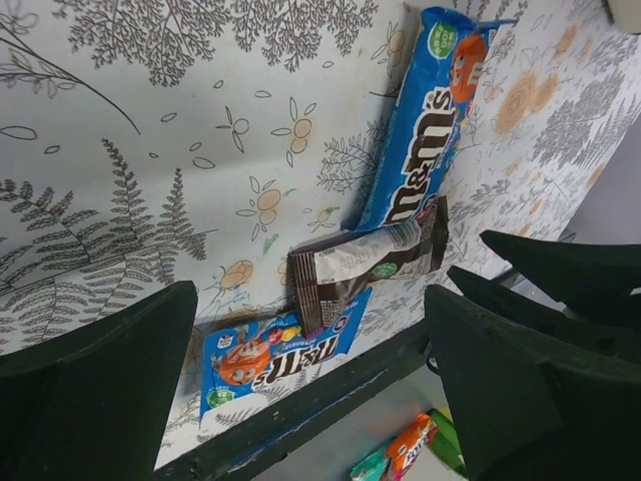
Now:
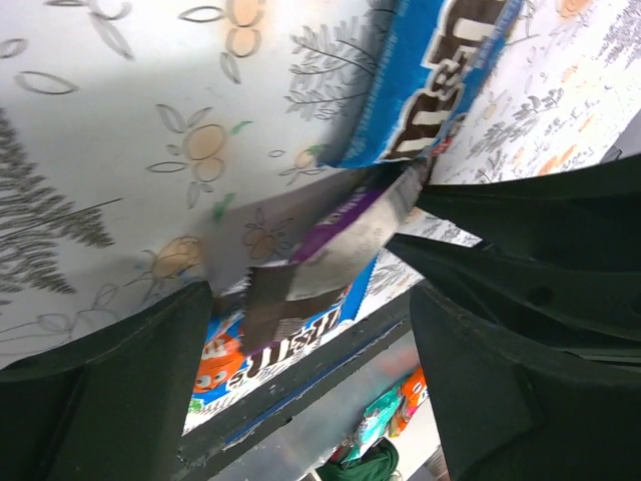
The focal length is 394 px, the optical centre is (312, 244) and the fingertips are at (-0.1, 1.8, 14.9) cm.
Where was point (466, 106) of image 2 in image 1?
[434, 189]
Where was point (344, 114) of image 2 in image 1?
[350, 189]
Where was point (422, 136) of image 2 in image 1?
[407, 210]
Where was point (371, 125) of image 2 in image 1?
[373, 205]
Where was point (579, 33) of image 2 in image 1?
[513, 143]
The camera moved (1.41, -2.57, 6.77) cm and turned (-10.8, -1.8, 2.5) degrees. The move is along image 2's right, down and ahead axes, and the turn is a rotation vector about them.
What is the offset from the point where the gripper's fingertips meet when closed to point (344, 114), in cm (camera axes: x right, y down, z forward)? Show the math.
In image 1: (350, 189)
Lens distortion: small
Without the rotation = (350, 189) rotated by (10.8, 1.8, -2.5) degrees = (360, 108)
Shift in x = 360 - 344 = 16 px
Pixels from centre = 360 - 312 = 48 px
Depth = (focal length · move right - pixels from centre · move ahead) / shift = (394 · 1.41 - 48 · 6.77) / 16 = (555.54 - 324.96) / 16 = 230.58 / 16 = 14.4 cm
Right of the camera = (x - centre x) · depth / focal length = (344 - 312) · 14.4 / 394 = 1.2 cm
Down from the camera = (y - centre y) · depth / focal length = (114 - 244) · 14.4 / 394 = -4.8 cm
From the fingertips = (right, down, depth) - fingertips = (1.2, -4.8, 14.4) - (-0.1, 1.8, 14.9) = (1.3, -6.6, -0.5) cm
Is that point where the fingertips would close? no
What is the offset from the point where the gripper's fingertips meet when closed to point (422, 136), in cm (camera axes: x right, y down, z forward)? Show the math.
In image 1: (407, 210)
Lens distortion: small
Without the rotation = (407, 210) rotated by (10.8, 1.8, -2.5) degrees = (421, 128)
Shift in y = 128 - 136 = -8 px, too small to triangulate
Depth ≈ 14.1 cm
Right of the camera = (x - centre x) · depth / focal length = (422 - 312) · 14.1 / 394 = 3.9 cm
Down from the camera = (y - centre y) · depth / focal length = (136 - 244) · 14.1 / 394 = -3.9 cm
From the fingertips = (right, down, depth) - fingertips = (3.9, -3.9, 14.1) - (-0.1, 1.8, 14.9) = (4.0, -5.7, -0.8) cm
Is that point where the fingertips would close? no
